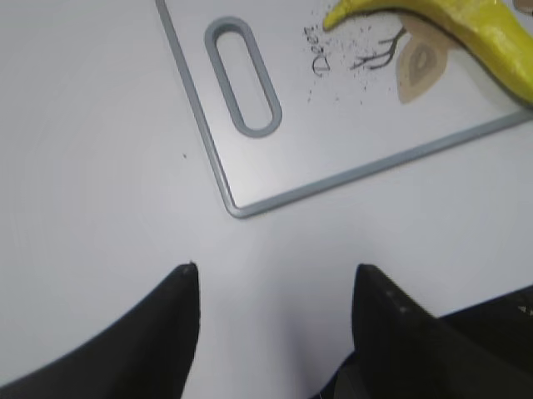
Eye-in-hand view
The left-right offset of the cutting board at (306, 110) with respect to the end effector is 2.6 centimeters to the right.
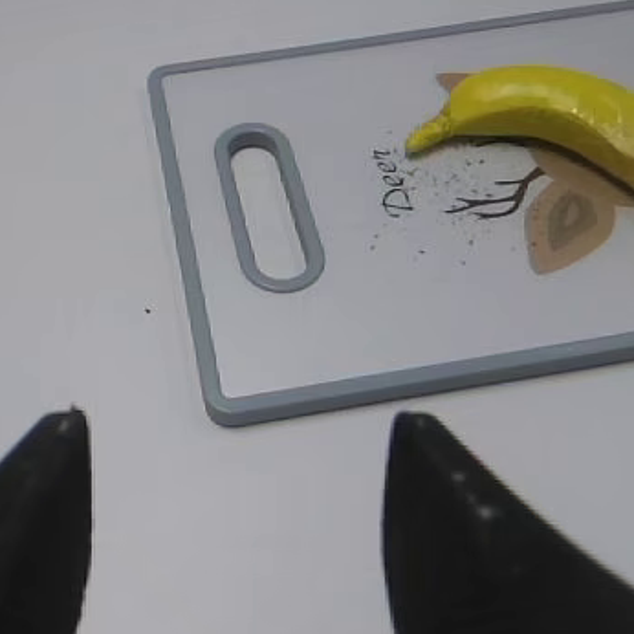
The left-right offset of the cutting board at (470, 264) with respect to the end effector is 11.1 centimeters to the right.
